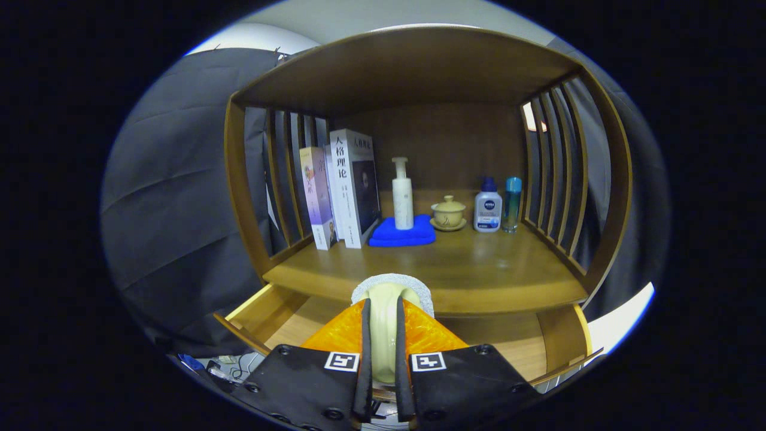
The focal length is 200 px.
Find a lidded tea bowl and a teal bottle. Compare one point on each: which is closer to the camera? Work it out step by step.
Lidded tea bowl: at (448, 213), depth ~ 40.9 cm
Teal bottle: at (512, 203), depth ~ 36.8 cm
Depths: 36.8 < 40.9
Answer: teal bottle
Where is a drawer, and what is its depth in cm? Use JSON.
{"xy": [269, 311], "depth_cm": 27.1}
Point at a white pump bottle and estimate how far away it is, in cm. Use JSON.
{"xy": [402, 194], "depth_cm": 41.4}
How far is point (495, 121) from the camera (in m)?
0.380
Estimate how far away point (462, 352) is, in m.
0.061
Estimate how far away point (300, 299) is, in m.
0.352
